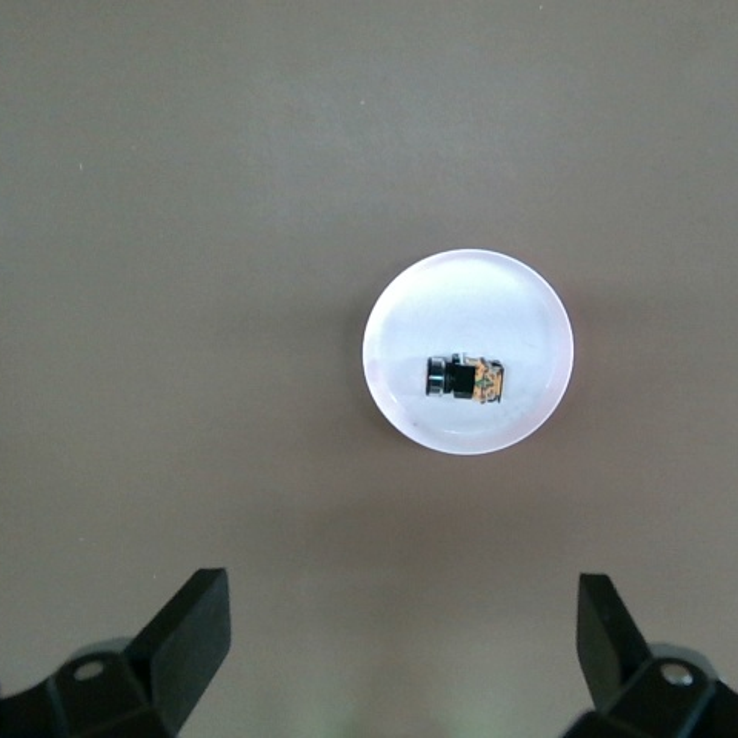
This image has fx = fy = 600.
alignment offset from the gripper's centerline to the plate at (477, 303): right: 40 millimeters, up: 77 millimeters
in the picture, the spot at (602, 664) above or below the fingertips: below
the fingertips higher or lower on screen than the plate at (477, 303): lower
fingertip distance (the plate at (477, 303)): 383 millimeters
